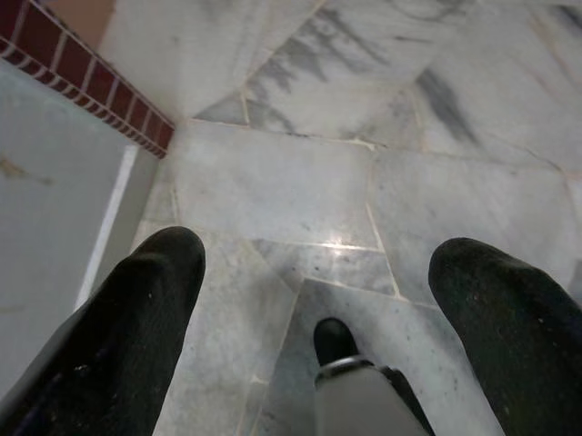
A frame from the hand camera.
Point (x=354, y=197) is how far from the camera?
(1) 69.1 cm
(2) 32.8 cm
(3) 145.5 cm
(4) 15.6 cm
(1)
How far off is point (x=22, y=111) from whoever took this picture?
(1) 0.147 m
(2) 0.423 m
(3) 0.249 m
(2)
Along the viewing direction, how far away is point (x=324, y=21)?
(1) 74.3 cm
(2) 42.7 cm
(1)
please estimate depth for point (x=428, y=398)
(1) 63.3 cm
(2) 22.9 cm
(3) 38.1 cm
(1)
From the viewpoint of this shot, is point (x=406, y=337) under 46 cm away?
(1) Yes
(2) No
(2)
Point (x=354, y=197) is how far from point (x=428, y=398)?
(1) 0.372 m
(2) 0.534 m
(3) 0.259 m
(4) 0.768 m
(1)
